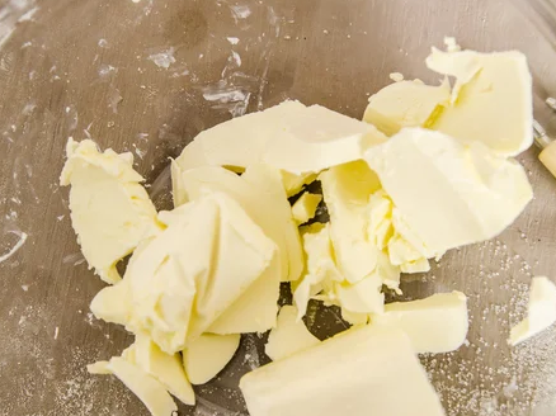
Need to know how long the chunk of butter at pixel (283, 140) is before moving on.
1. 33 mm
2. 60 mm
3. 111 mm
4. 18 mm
2

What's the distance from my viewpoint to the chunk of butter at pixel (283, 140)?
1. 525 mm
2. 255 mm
2

